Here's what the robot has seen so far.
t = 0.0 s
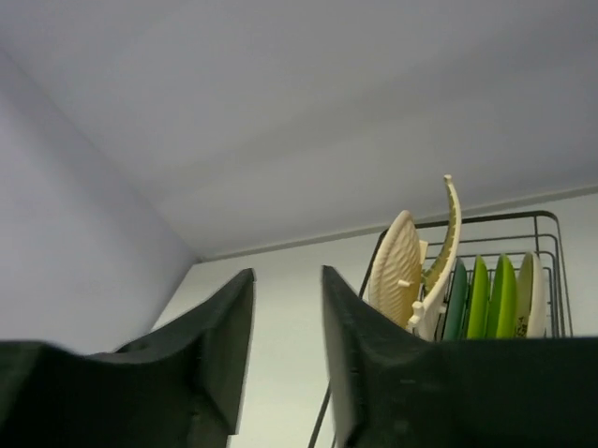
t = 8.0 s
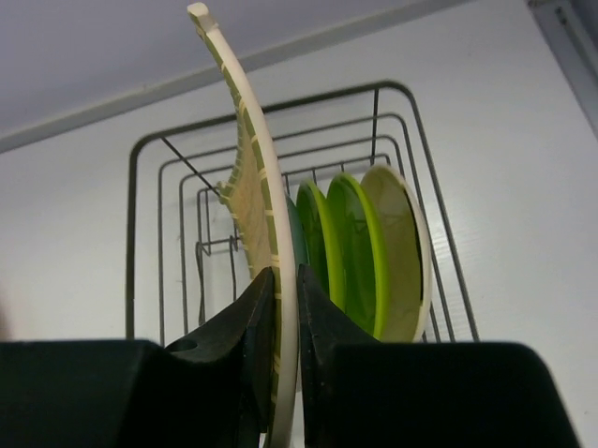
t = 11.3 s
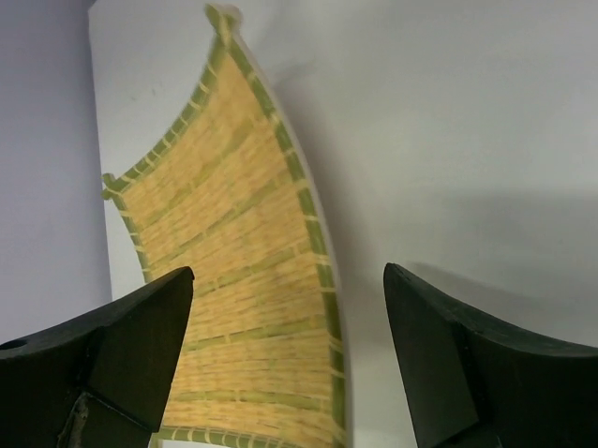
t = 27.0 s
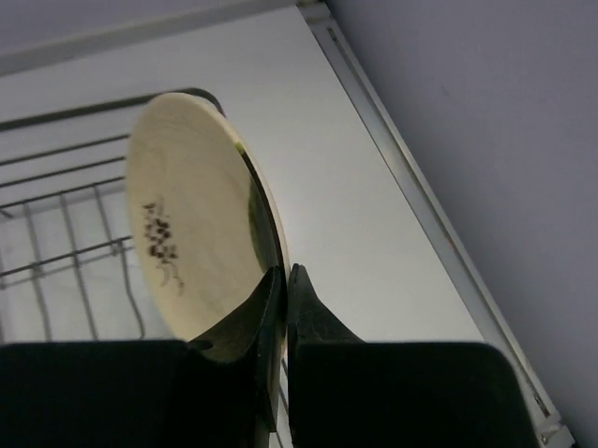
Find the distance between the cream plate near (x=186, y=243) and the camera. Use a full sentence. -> In camera coordinates, the cream plate near (x=186, y=243) has a depth of 0.213m.
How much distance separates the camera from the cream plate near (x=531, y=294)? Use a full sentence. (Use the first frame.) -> The cream plate near (x=531, y=294) is at a depth of 0.362m.
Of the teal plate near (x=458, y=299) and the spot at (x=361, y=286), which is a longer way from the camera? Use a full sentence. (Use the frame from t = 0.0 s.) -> Of the teal plate near (x=458, y=299) and the spot at (x=361, y=286), the one farther from the camera is the spot at (x=361, y=286).
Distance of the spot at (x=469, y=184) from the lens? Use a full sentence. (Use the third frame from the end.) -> The spot at (x=469, y=184) is at a depth of 0.371m.
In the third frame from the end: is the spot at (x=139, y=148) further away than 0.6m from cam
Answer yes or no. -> No.
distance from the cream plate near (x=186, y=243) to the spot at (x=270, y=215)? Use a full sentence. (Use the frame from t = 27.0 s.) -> In the real scene, the cream plate near (x=186, y=243) and the spot at (x=270, y=215) are separated by 0.096m, point to point.
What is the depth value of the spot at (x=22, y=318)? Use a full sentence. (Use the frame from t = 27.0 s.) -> The camera's distance to the spot at (x=22, y=318) comes out to 0.327m.
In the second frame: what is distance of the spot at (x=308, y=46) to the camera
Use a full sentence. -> The distance between the lens and the spot at (x=308, y=46) is 0.457m.
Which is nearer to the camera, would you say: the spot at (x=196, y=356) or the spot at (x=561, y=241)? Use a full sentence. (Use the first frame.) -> Comparing the spot at (x=196, y=356) with the spot at (x=561, y=241), the nearer to the camera is the spot at (x=196, y=356).
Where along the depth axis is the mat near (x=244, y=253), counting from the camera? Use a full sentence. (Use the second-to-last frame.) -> From where the picture was taken, the mat near (x=244, y=253) is about 0.198m away.
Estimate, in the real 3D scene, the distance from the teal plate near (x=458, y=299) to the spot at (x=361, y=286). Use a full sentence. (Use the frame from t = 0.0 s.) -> A straight line from the teal plate near (x=458, y=299) to the spot at (x=361, y=286) would be 0.310m long.
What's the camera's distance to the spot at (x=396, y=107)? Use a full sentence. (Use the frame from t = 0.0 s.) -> Seen from the camera, the spot at (x=396, y=107) lies at a depth of 0.641m.
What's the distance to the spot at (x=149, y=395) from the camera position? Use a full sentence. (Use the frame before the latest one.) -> In camera coordinates, the spot at (x=149, y=395) has a depth of 0.105m.
